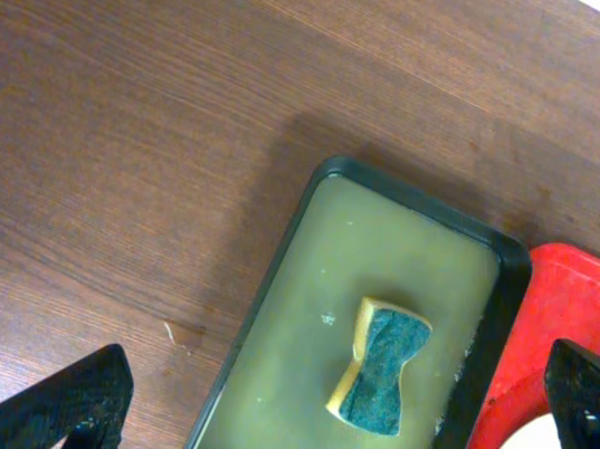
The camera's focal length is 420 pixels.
For the fingers to line up with the red tray located at x=590, y=305, the hand should shift 8.9 inches right.
For the fingertips to be even with the red tray located at x=590, y=305, the arm must advance 9.2 inches.
The distance from the fingertips to the sponge located at x=394, y=331 is 9.2 inches.
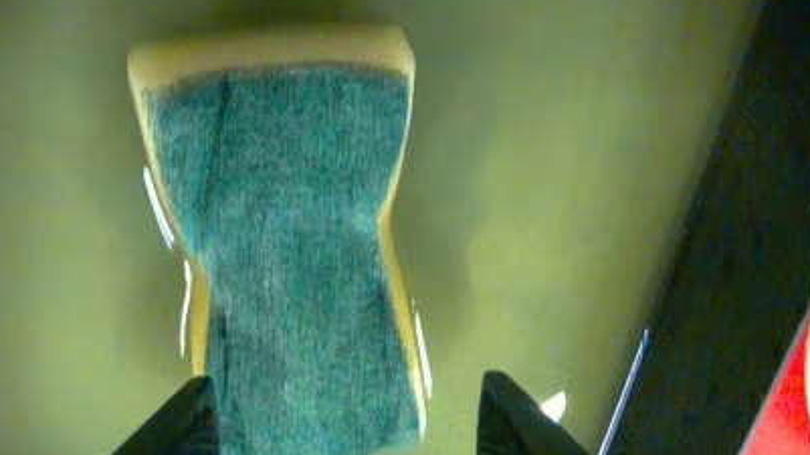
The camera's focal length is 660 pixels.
For the fingers to line up with the sponge located at x=273, y=108, the hand should shift 0.5 inches left.
For the fingertips to be even with the sponge located at x=273, y=108, the arm must advance 1.5 inches.
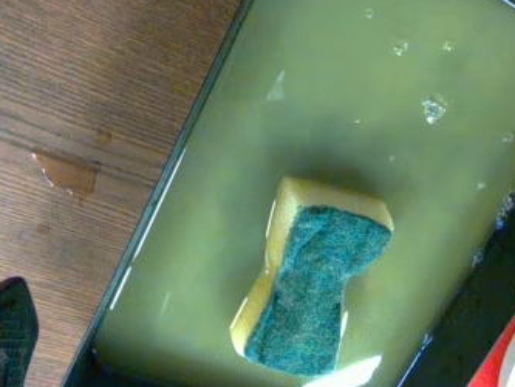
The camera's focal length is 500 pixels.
For the fingers to line up with the sponge located at x=331, y=225, the hand should shift 0.8 inches right.
For the fingertips to be even with the sponge located at x=331, y=225, the arm must advance 4.6 inches.
